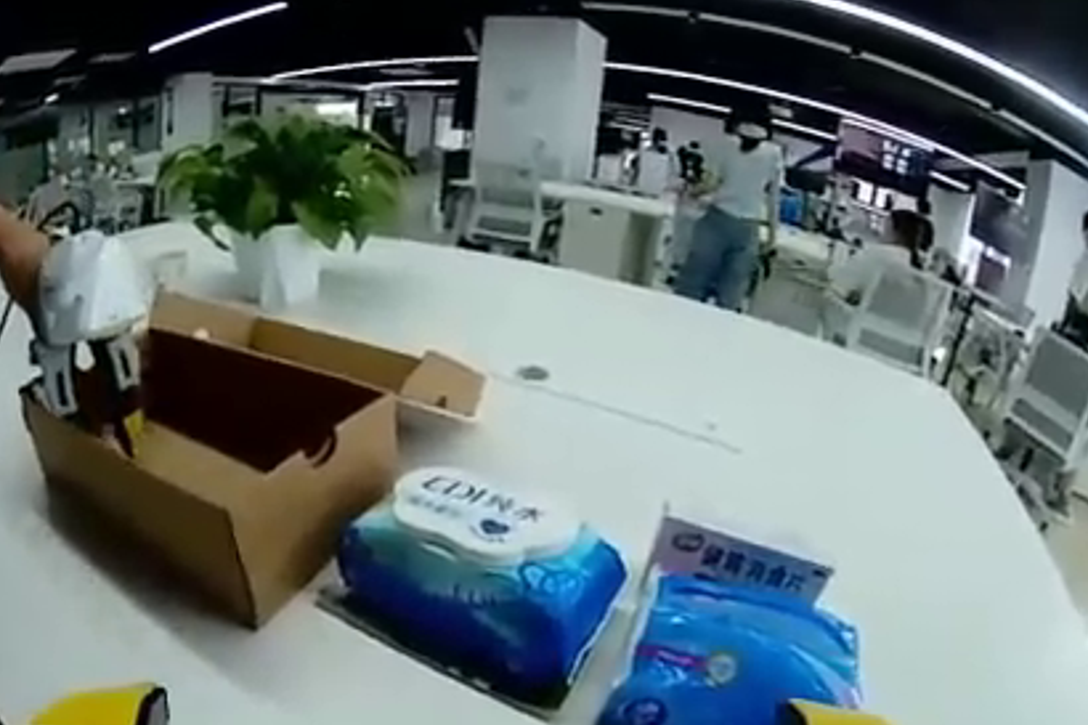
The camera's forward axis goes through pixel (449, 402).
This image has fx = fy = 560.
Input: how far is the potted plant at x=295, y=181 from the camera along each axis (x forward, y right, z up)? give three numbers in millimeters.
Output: (710, -253, 372)
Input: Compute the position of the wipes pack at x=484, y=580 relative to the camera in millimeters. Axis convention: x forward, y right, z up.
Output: (272, 5, -68)
